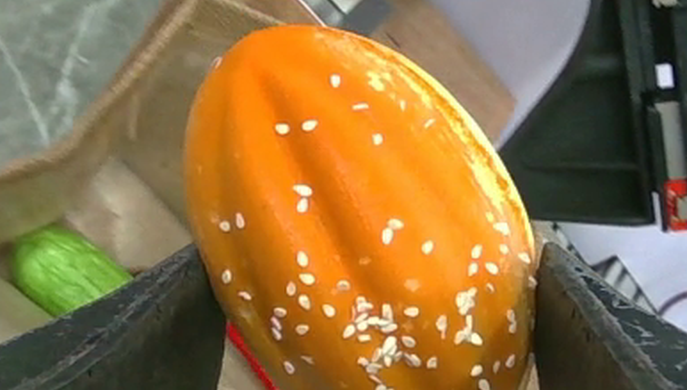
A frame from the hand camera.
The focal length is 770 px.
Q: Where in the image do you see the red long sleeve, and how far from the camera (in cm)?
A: not found
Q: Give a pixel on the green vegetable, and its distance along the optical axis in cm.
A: x=66, y=266, 44.6 centimetres
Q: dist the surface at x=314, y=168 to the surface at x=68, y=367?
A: 4.5 centimetres
